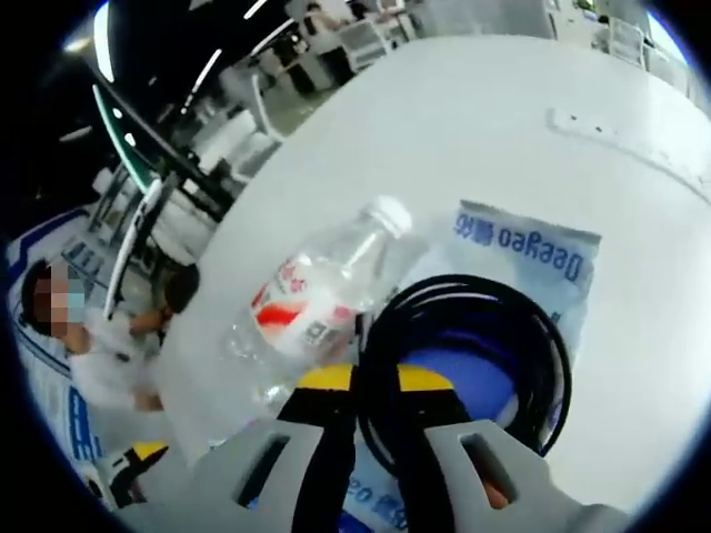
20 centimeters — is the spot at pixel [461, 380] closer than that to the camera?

yes

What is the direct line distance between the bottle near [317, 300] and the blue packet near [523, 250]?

12.6 centimeters

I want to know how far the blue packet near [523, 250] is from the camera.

12.2 centimeters

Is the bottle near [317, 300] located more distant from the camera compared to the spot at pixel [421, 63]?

no

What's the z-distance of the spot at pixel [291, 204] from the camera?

27.5 centimeters

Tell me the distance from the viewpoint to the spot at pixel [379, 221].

14.3 centimeters

